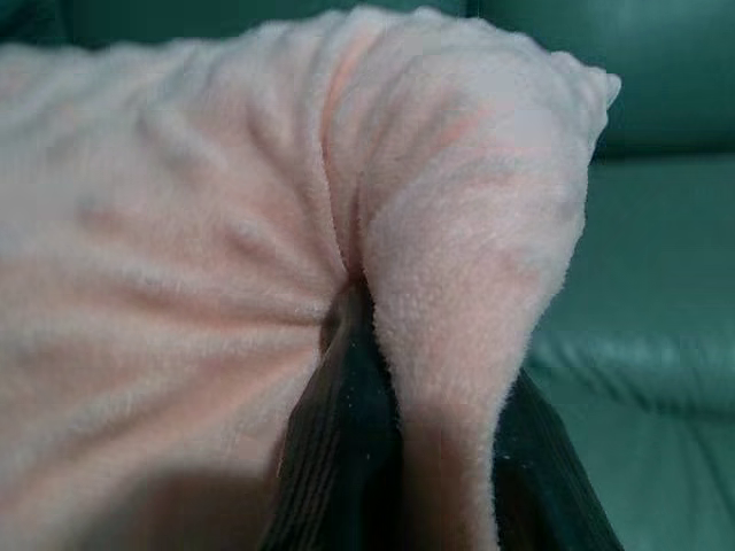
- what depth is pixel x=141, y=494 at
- 81 mm
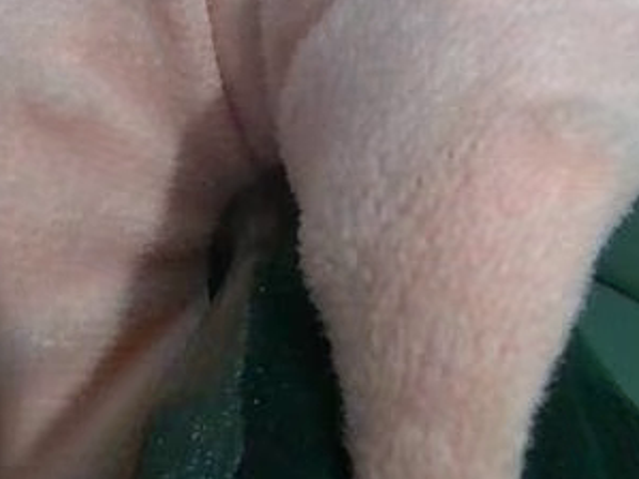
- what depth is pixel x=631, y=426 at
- 64 mm
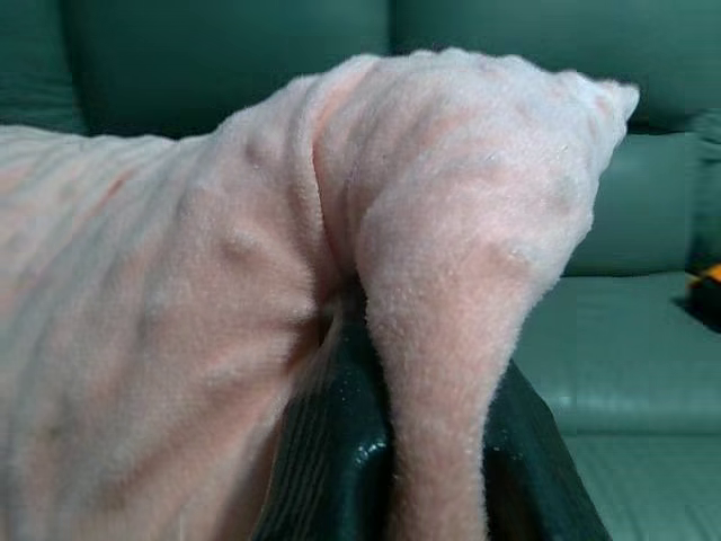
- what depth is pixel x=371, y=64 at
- 123 mm
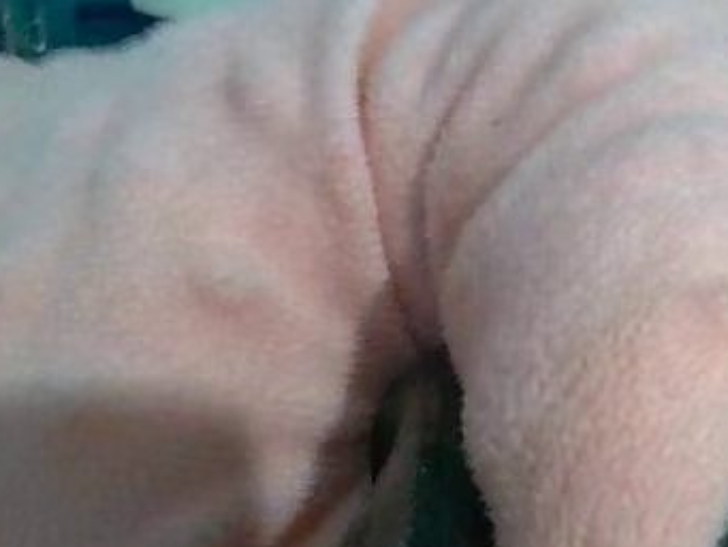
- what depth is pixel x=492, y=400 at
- 64 mm
